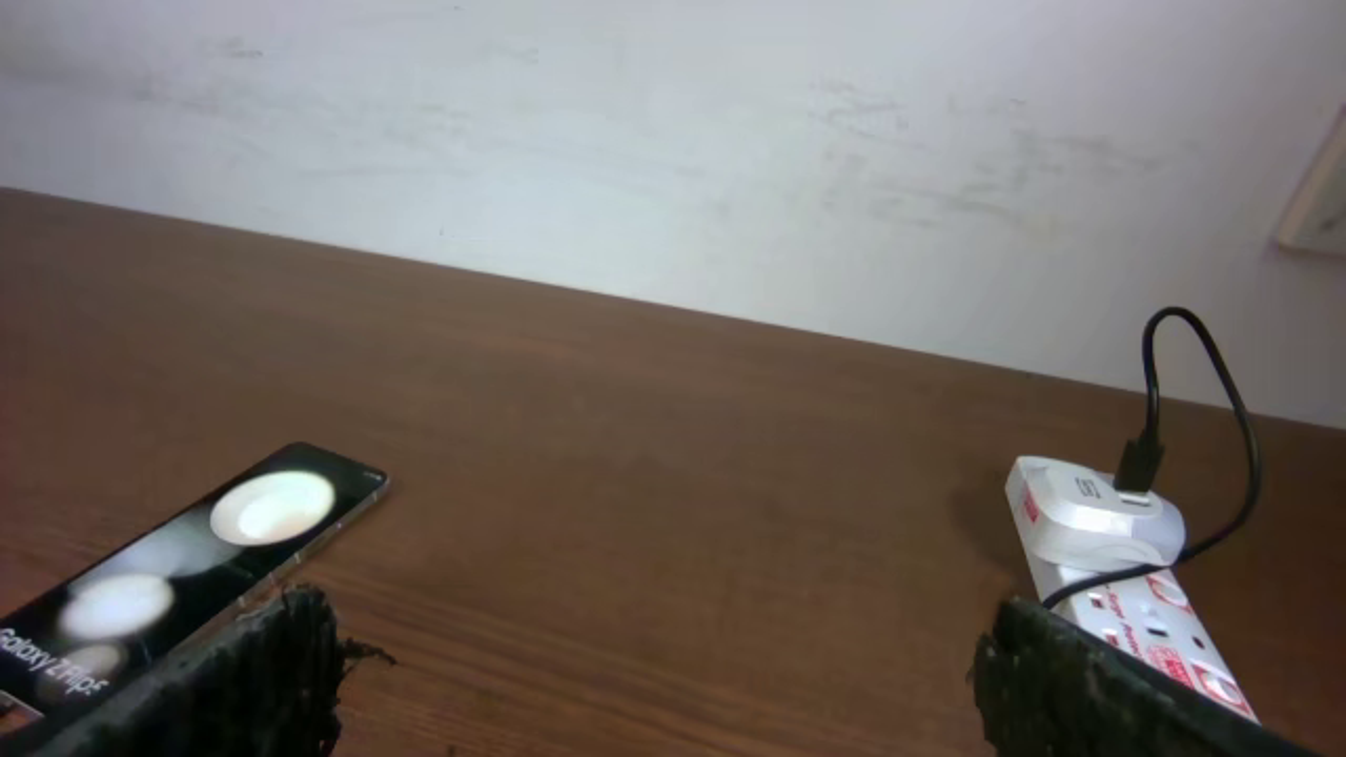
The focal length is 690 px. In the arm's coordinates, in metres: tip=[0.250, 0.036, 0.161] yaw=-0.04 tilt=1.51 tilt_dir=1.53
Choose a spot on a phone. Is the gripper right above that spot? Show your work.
Phone: pixel (91, 633)
Going straight down, the gripper lands: below the picture
Gap right in the picture ≈ -0.225 m
Gap up in the picture ≈ 0.126 m
Picture right, in the arm's axes = (cos(yaw), sin(yaw)) = (cos(-0.04), sin(-0.04)) = (0.999, -0.040)
Picture up, in the arm's axes = (-sin(yaw), cos(yaw)) = (0.040, 0.999)
Move = gap right × picture right + gap up × picture up = -0.225 × (0.999, -0.040) + 0.126 × (0.040, 0.999) = (-0.220, 0.135) m
Goal = tip + move = (0.250, 0.036) + (-0.220, 0.135) = (0.030, 0.171) m
Distance to move = √((-0.220)² + 0.135²) = 0.258 m
Lined up (within 0.02 m)? 0.258 ≥ 0.02, so no
